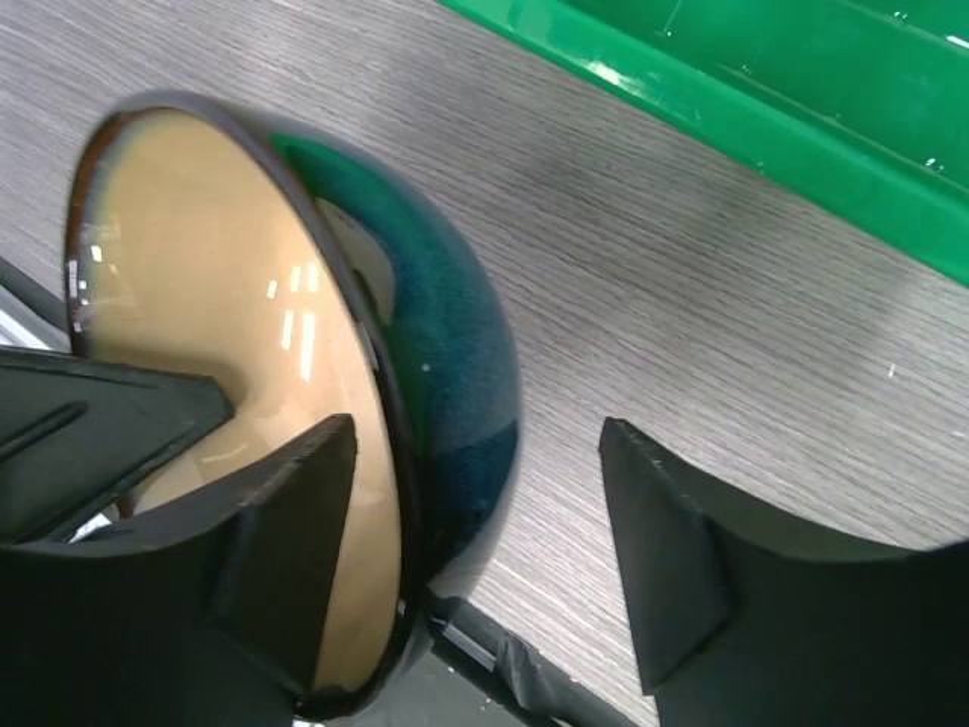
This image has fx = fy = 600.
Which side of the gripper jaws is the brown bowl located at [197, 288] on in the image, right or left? left
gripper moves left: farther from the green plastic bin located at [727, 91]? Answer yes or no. yes
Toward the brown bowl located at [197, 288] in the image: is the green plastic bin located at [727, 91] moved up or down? down
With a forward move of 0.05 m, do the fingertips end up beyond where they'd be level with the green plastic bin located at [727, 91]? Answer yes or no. yes
